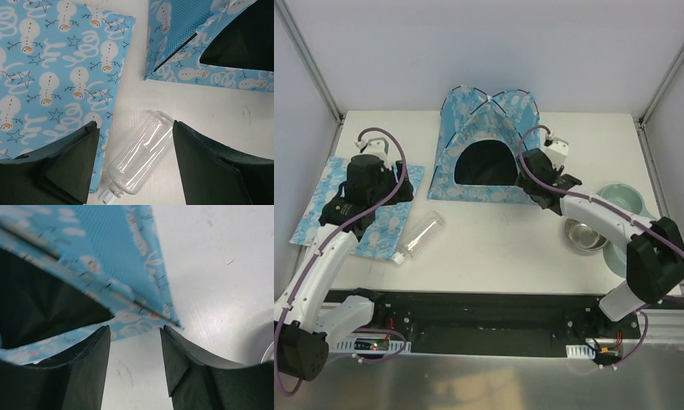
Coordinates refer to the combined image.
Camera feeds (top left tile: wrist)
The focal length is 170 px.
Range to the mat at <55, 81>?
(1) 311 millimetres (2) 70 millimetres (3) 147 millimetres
1
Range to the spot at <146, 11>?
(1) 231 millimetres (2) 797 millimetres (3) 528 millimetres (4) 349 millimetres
4
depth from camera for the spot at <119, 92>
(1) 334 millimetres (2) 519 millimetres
1
